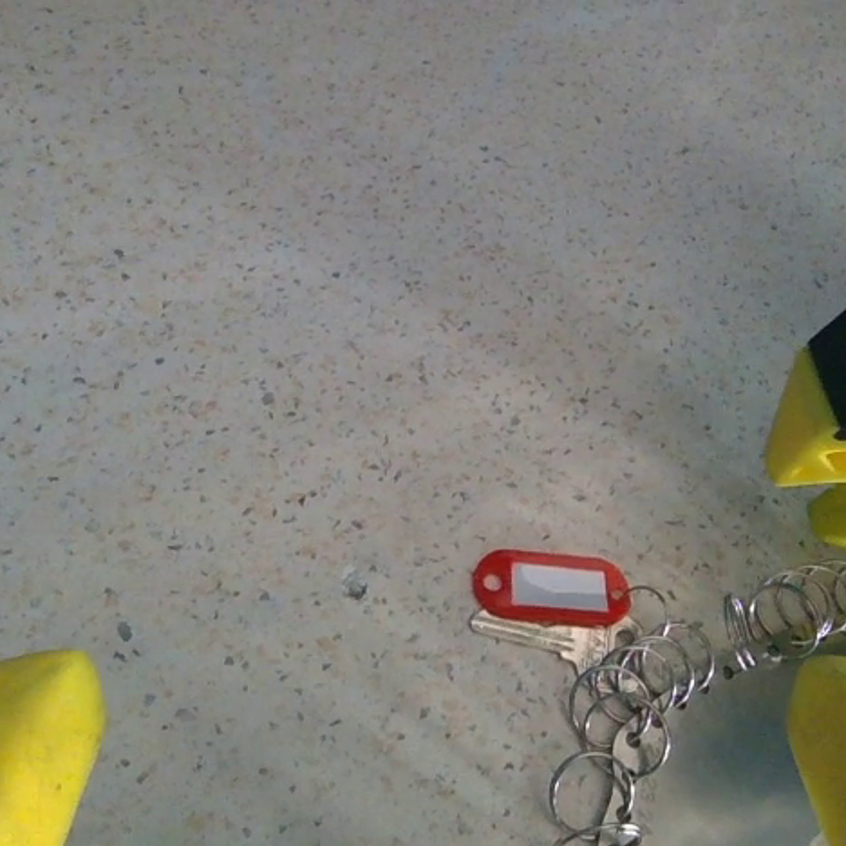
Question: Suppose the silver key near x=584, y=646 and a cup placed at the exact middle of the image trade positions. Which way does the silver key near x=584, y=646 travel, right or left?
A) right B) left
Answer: B)

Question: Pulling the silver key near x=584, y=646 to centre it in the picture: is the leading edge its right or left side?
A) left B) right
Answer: A)

